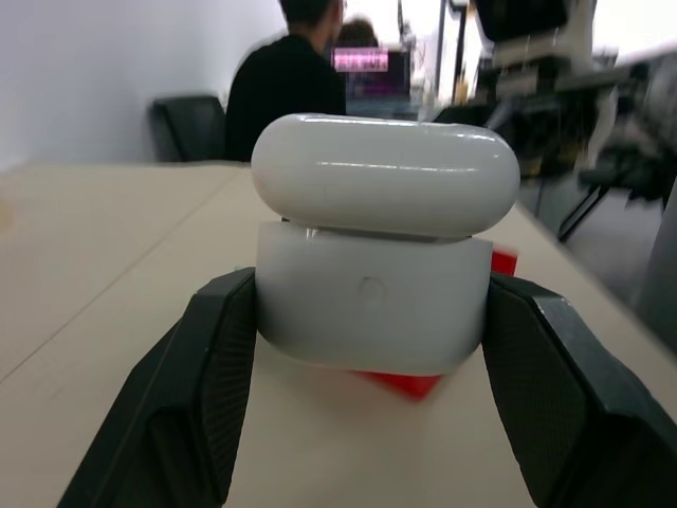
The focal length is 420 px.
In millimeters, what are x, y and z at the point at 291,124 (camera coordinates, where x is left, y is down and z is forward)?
(9, -26, 82)

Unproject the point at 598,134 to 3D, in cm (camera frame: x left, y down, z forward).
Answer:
(-11.7, -5.4, 18.4)

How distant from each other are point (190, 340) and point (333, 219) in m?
0.034

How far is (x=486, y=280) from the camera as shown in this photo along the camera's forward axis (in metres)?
0.089

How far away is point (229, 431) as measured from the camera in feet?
0.238

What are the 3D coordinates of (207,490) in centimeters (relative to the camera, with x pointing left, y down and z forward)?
(2.1, 3.8, 6.6)

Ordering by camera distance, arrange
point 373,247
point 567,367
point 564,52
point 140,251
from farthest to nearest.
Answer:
point 140,251
point 564,52
point 373,247
point 567,367

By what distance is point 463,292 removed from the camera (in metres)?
0.085

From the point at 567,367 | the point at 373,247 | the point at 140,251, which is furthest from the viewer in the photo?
the point at 140,251

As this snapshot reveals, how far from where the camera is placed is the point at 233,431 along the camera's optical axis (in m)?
0.076

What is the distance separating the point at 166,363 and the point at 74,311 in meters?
0.337

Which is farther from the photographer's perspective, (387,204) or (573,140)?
(573,140)

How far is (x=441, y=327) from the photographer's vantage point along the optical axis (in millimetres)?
83

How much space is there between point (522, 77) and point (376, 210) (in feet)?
0.504

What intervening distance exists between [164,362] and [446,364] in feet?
0.175

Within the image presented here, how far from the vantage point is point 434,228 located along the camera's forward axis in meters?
0.081

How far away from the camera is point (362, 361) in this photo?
0.085 m

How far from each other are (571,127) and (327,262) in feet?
0.524

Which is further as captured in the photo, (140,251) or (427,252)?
(140,251)

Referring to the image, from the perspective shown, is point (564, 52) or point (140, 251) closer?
point (564, 52)

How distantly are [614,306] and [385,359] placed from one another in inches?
13.08

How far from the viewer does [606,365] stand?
0.061 meters

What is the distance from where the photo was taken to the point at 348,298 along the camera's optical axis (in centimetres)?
8.4
